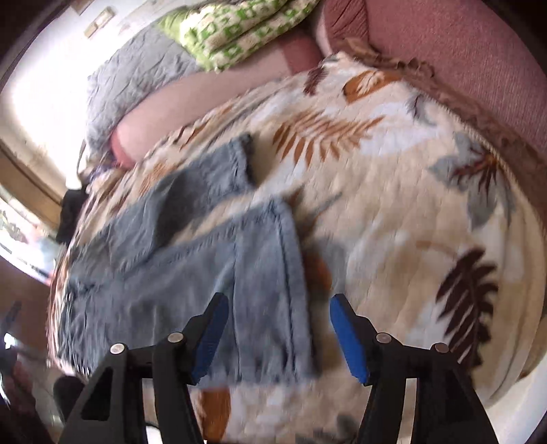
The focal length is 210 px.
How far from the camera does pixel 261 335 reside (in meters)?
0.140

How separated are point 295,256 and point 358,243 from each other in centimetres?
5.5

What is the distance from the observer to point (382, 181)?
189 mm

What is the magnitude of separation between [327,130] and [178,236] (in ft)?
0.847

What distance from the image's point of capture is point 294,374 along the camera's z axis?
12.3 centimetres

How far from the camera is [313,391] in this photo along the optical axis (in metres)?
0.115

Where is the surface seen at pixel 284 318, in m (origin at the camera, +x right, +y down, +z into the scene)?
(0.008, 0.070, 0.140)

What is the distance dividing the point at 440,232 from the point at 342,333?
13.0 centimetres

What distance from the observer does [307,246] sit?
0.182 meters

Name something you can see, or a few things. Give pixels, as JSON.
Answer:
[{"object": "red-brown fringed cover", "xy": [479, 68]}]

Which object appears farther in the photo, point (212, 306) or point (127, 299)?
point (127, 299)

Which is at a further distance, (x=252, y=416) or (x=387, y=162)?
(x=387, y=162)

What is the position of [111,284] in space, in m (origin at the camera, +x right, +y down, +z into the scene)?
(-0.290, 0.103, 0.280)

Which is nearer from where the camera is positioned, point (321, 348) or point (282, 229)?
point (321, 348)

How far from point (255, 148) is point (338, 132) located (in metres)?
0.123

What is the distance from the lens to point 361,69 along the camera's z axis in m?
0.347

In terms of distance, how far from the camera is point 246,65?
46.7cm

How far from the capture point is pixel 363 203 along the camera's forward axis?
7.25 inches
